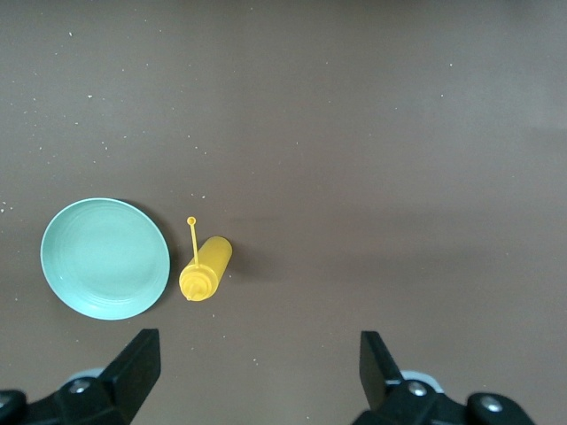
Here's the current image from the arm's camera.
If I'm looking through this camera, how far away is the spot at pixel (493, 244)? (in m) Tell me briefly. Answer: The spot at pixel (493, 244) sits 0.568 metres from the camera.
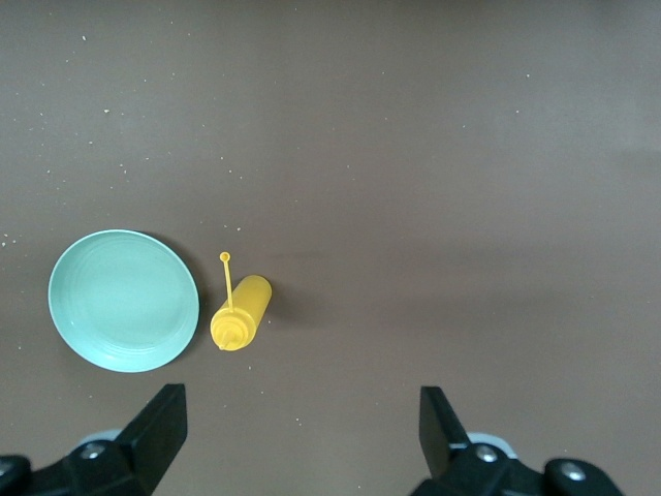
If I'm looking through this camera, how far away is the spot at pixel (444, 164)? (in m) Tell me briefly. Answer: The spot at pixel (444, 164) sits 0.532 metres from the camera.
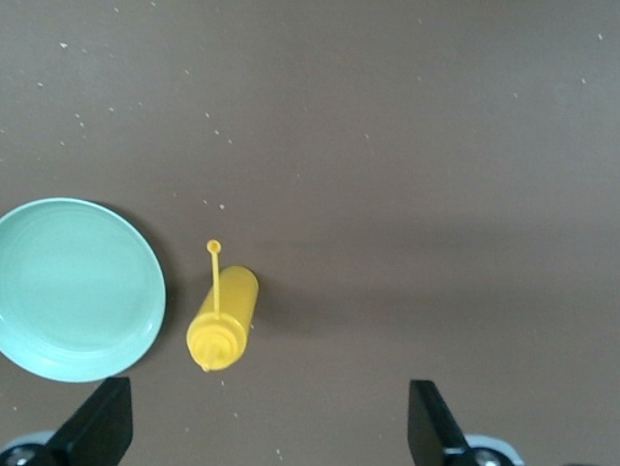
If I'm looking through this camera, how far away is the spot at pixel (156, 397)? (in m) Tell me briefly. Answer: The spot at pixel (156, 397) sits 0.542 metres from the camera.
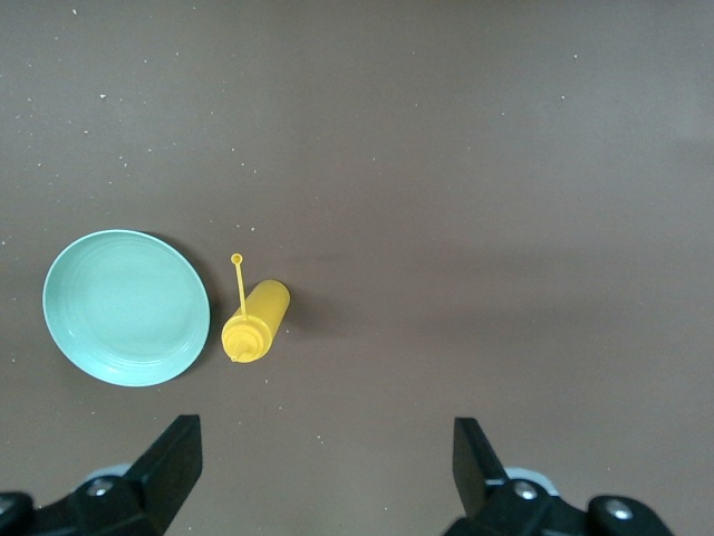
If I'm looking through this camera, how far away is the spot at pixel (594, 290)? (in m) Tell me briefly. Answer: The spot at pixel (594, 290) sits 0.557 metres from the camera.
